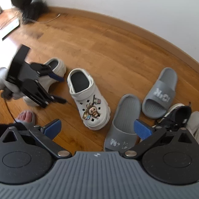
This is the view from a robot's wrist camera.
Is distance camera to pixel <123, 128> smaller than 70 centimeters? yes
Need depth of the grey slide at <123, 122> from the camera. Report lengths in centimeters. about 40.4 centimeters
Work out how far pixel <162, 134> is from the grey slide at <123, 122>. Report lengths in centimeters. about 33.7 centimeters
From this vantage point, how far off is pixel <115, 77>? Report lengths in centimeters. about 48.2 centimeters
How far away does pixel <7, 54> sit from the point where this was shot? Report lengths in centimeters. about 59.4 centimeters
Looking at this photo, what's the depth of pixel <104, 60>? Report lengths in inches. about 20.2 inches
